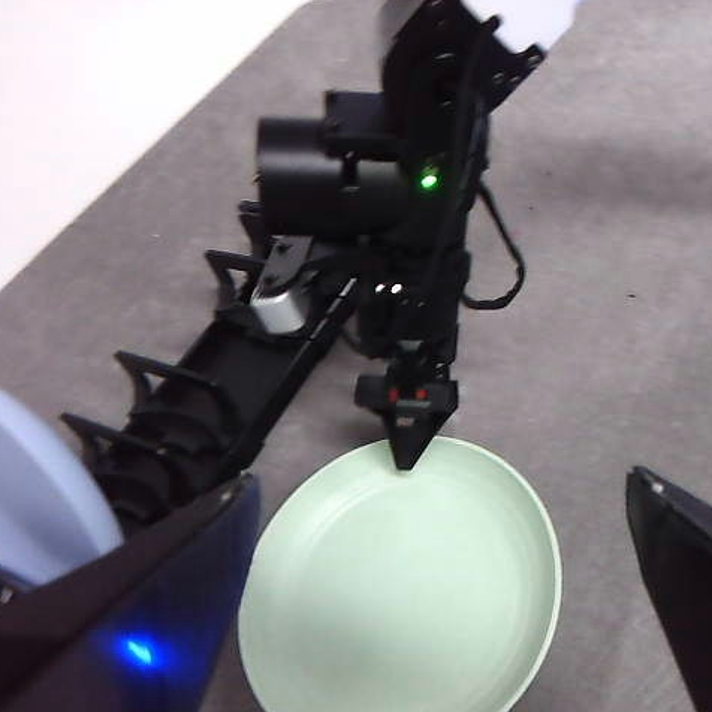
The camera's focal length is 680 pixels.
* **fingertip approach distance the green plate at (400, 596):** 23.4 centimeters
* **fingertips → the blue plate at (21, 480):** 40.9 centimeters
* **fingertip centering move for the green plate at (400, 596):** left 2.8 centimeters, down 22.1 centimeters
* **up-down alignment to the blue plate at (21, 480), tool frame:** down 15.6 centimeters
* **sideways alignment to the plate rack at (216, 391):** left 16.3 centimeters
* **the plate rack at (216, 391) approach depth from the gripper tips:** 33.3 centimeters
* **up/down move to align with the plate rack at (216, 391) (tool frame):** down 12.3 centimeters
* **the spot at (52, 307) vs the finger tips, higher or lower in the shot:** higher
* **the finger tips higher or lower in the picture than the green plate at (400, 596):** higher
